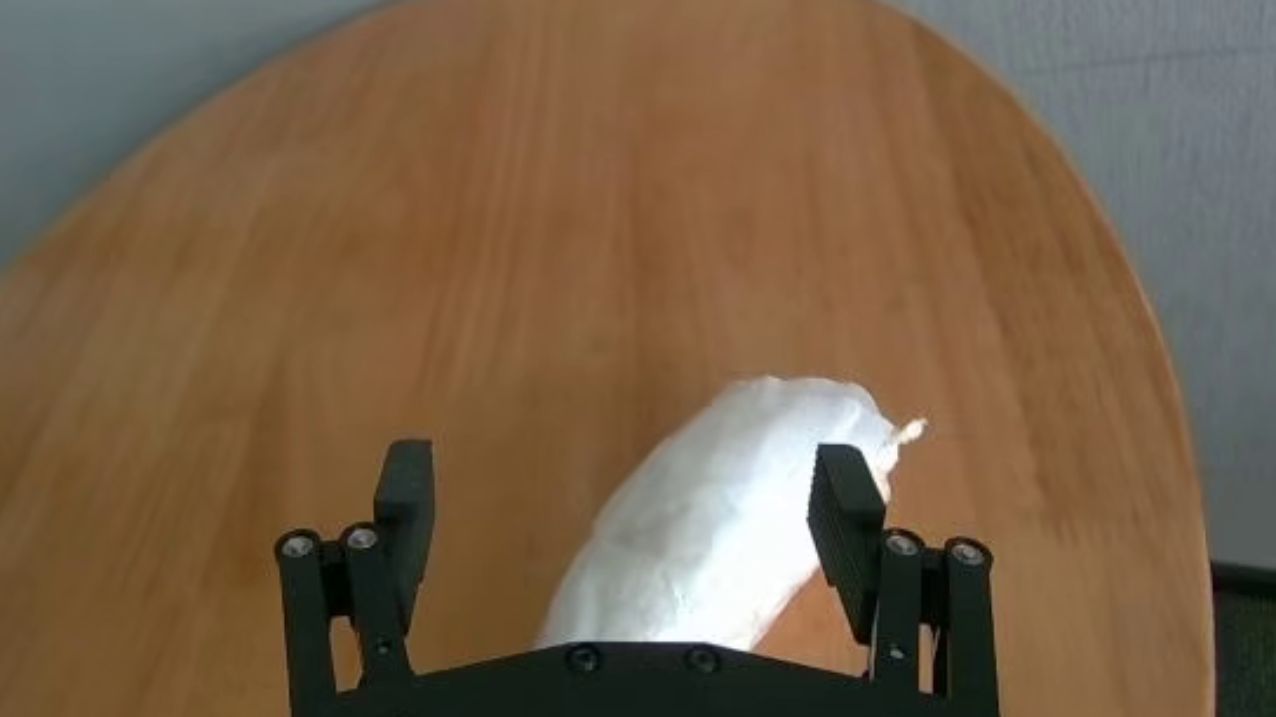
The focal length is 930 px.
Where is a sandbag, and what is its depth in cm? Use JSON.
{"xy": [727, 537], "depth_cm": 21.0}
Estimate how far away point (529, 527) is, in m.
0.282
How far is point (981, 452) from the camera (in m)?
0.239
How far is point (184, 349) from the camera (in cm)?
41.9
